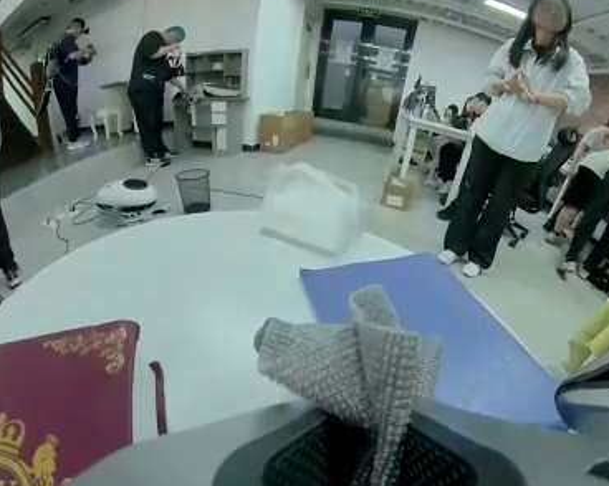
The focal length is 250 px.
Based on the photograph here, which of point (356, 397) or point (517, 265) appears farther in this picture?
point (517, 265)

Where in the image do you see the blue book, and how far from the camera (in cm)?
[454,329], 16.5 cm

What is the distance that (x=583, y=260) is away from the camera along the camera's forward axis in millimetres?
1435

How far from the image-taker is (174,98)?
2934 mm

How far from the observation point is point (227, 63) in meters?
2.841

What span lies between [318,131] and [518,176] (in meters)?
4.180

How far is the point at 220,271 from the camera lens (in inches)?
8.60

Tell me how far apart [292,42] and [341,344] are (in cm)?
459.5

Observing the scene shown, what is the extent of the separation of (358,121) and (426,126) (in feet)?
11.279

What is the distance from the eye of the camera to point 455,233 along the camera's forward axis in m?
1.358

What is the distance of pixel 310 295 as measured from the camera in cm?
19.3

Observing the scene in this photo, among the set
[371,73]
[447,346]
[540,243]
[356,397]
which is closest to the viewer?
[356,397]

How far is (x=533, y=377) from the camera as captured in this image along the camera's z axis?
0.121 m

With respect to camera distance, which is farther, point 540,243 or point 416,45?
point 416,45

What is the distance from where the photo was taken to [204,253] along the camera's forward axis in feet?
0.786

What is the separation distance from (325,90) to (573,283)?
16.873 feet

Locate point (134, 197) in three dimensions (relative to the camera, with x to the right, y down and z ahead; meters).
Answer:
(-1.130, -0.313, 1.584)

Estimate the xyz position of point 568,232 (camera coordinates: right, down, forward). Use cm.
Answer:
(267.4, -19.3, 171.6)
